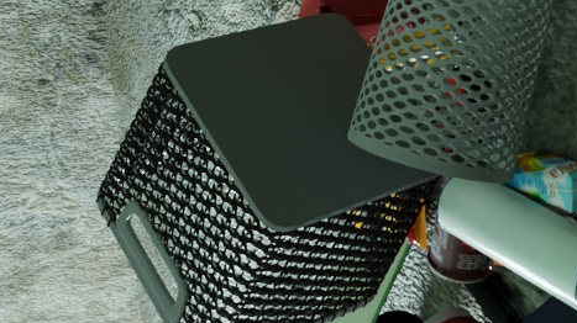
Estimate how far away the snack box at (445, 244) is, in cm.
117.1
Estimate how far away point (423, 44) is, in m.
1.194
